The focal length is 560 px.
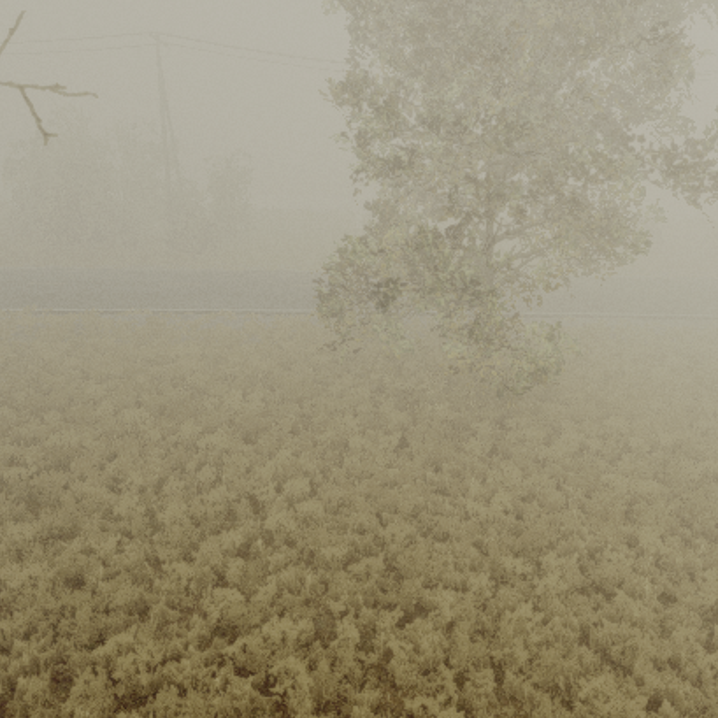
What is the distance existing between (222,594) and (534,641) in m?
4.73

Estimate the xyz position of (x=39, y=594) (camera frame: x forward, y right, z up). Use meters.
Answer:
(8.54, -4.54, -3.35)

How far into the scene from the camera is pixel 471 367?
14.5 m

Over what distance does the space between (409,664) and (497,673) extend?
1.31 meters

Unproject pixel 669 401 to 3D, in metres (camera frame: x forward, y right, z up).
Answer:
(15.69, 8.99, -1.20)

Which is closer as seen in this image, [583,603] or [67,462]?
[583,603]

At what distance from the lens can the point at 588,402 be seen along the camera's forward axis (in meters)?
15.3

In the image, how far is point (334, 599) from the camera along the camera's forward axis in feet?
30.5

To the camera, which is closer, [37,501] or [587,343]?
[37,501]

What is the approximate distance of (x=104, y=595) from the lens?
9.26 meters

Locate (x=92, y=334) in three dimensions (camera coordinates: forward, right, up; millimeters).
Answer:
(20352, -9273, 903)

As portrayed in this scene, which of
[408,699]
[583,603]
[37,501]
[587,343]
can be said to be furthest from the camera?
[587,343]

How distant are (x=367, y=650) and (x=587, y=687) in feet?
10.2

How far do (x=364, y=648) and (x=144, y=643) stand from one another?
10.3ft

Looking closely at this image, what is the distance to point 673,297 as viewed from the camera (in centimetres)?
2563

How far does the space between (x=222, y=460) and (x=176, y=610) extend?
421 centimetres

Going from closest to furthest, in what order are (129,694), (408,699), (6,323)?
1. (408,699)
2. (129,694)
3. (6,323)

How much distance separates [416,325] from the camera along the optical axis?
2083 cm

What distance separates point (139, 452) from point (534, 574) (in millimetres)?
8954

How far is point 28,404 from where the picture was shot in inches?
585

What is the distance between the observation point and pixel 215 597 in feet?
29.7

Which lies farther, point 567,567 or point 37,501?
point 37,501
